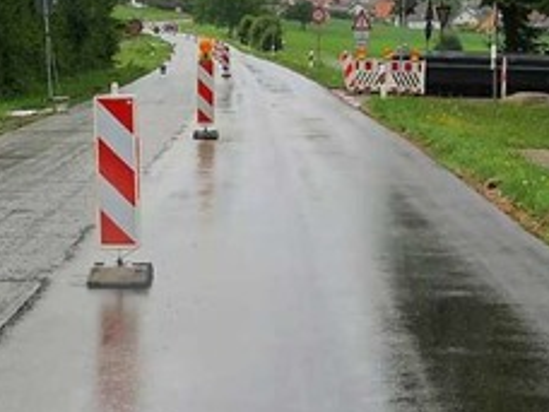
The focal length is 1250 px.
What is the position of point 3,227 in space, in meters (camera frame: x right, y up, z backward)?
(-2.68, -0.22, -12.25)

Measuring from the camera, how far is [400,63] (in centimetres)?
3781

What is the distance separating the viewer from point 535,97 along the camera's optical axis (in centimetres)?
3524

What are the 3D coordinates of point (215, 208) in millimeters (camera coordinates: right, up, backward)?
(-642, -25, -13538)

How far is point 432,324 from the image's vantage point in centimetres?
820

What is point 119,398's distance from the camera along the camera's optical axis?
20.8 ft

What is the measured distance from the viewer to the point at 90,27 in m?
52.0

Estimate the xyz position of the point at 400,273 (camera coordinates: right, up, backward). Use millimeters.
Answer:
(982, -526, -9948)

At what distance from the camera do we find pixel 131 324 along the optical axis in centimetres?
808

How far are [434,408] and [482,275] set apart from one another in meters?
3.86

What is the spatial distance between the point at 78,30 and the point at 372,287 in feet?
139

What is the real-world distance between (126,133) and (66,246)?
59.4 inches

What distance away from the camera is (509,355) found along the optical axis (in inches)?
291

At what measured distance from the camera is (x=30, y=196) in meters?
14.7

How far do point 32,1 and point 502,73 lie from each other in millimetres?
14338

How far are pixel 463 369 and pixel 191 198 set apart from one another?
7.66 meters

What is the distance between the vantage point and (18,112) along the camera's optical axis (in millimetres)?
30127

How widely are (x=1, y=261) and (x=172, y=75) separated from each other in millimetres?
45062
